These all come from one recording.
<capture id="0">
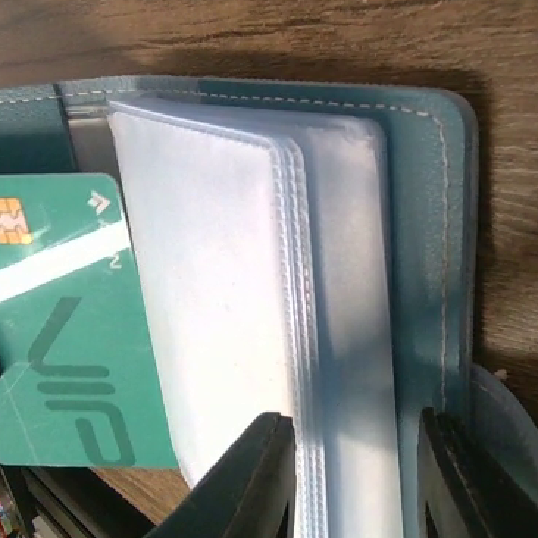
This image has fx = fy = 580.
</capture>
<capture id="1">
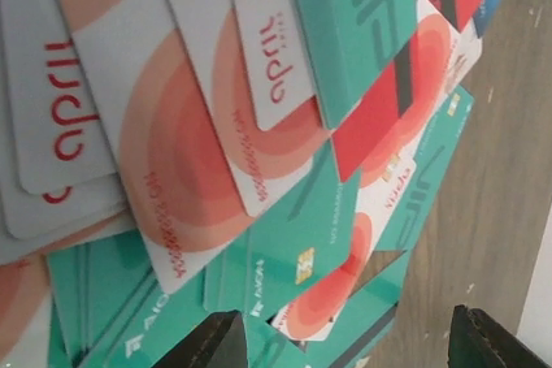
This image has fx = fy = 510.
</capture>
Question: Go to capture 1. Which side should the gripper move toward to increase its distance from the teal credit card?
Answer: left

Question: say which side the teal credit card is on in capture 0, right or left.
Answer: left

